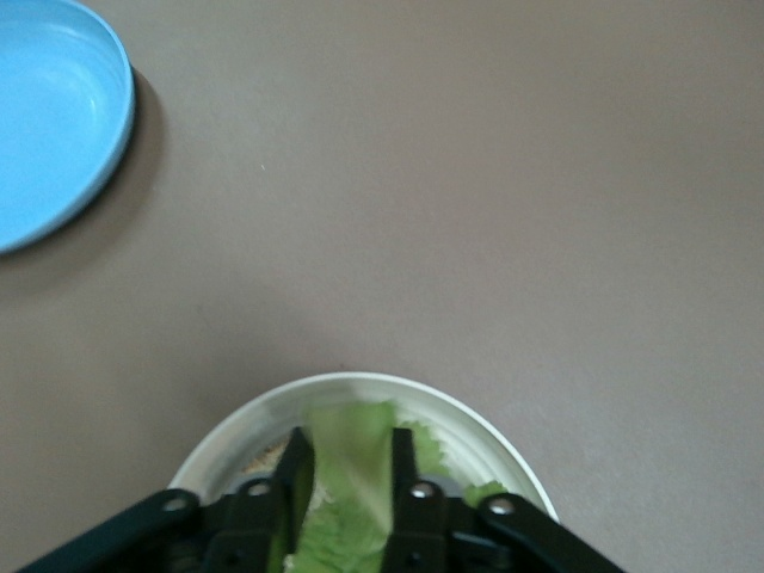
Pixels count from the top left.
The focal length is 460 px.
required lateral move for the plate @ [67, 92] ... Left.
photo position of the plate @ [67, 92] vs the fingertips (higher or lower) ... Higher.
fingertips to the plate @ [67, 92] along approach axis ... 0.182 m.
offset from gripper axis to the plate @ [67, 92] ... Left: 0.211 m, then up: 0.178 m.
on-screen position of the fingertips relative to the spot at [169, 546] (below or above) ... Above.
